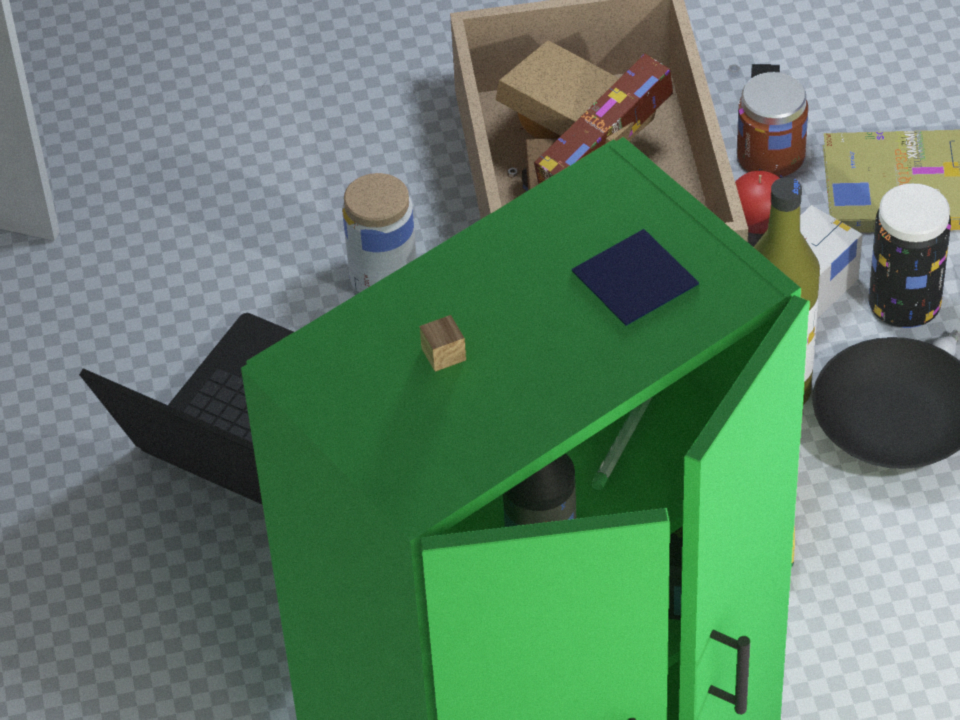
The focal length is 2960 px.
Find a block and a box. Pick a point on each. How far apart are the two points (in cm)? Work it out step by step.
Block: pixel (442, 343), depth ≈ 230.8 cm
Box: pixel (610, 115), depth ≈ 318.9 cm
Gap in the image plane ≈ 30.3 cm
Depth gap = 318.9 − 230.8 = 88.1 cm
Total distance = √(gap in the image plane² + depth gap²) = √(30.3² + 88.1²) = 93.2 cm
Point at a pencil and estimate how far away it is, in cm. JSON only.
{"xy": [619, 445], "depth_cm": 251.0}
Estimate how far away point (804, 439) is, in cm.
304.4
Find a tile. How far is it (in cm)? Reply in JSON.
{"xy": [635, 277], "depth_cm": 237.7}
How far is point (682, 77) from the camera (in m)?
3.306
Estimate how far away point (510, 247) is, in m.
2.406
